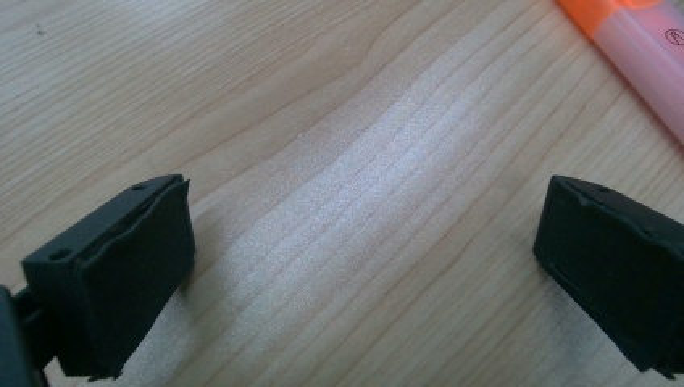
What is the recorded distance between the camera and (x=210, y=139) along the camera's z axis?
11.0cm

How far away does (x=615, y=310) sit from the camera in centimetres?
6.4

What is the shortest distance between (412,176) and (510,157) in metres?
0.032

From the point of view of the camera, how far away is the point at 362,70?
4.77 inches

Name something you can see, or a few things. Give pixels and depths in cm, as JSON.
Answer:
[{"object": "highlighter", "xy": [638, 49], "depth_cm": 11.3}]

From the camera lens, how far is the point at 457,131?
11.2cm

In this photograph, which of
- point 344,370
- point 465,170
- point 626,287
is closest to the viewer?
point 626,287

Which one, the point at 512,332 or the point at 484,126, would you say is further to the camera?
the point at 484,126

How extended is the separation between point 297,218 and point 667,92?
0.120 meters

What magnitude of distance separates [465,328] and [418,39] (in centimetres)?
9.8

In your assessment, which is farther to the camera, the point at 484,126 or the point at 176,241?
the point at 484,126

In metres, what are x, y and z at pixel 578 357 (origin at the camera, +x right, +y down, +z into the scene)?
(0.060, 0.041, 0.088)

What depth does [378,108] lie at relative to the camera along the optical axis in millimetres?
115

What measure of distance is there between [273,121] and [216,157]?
21 mm

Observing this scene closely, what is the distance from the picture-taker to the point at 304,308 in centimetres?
9.2

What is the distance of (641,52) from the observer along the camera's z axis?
11.2 centimetres

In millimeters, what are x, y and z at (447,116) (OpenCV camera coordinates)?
(34, -25, 114)

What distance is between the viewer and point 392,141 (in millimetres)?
111
